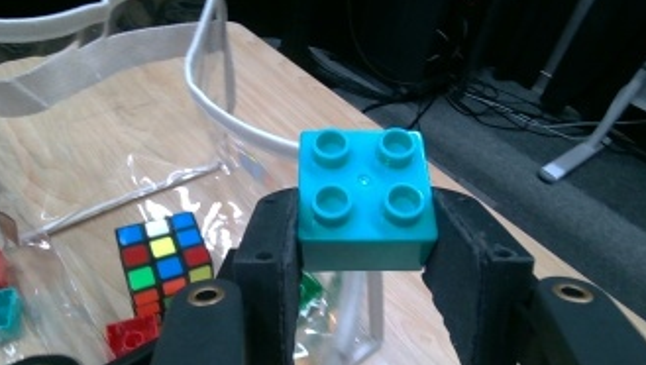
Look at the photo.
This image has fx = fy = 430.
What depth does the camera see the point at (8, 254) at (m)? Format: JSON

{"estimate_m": 0.34}

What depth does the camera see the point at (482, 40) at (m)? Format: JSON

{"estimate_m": 1.50}

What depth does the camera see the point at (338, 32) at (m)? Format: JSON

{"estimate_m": 1.78}

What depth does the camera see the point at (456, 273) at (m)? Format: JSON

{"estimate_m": 0.08}

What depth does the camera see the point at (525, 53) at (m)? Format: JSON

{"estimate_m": 2.02}

